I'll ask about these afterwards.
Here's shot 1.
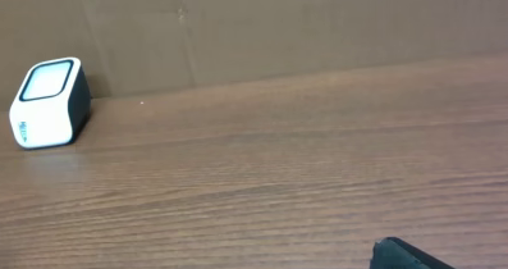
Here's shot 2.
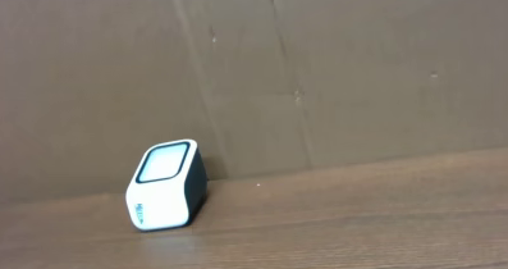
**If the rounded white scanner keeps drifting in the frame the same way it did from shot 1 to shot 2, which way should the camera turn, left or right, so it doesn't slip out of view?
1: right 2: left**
1

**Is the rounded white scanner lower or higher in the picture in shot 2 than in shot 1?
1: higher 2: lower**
2

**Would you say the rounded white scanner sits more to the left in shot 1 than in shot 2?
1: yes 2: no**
1

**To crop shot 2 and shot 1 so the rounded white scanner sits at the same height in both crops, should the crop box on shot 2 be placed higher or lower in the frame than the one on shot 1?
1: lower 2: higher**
1

